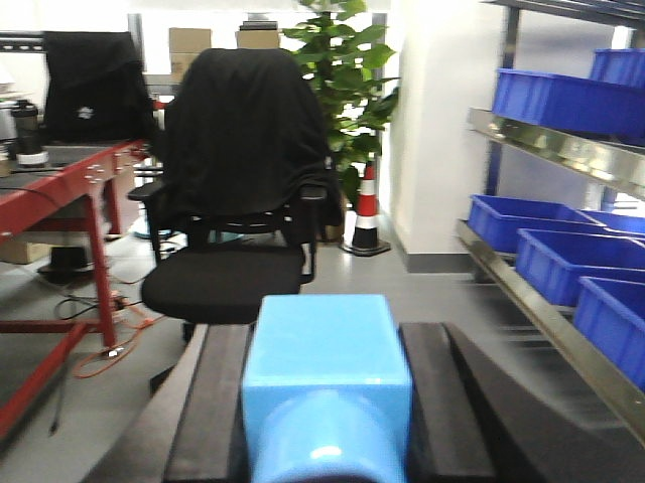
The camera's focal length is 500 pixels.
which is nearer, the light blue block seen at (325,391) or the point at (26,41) light blue block seen at (325,391)
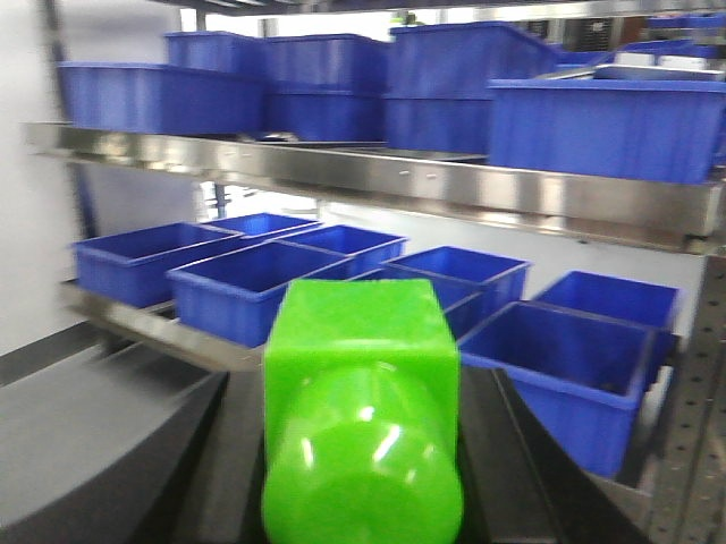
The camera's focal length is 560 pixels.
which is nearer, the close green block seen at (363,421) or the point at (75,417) close green block seen at (363,421)
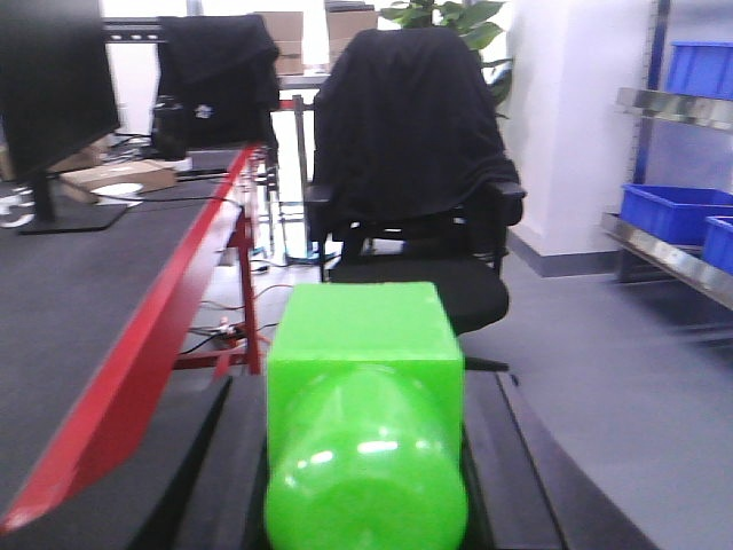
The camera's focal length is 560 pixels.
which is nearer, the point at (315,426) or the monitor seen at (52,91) point at (315,426)
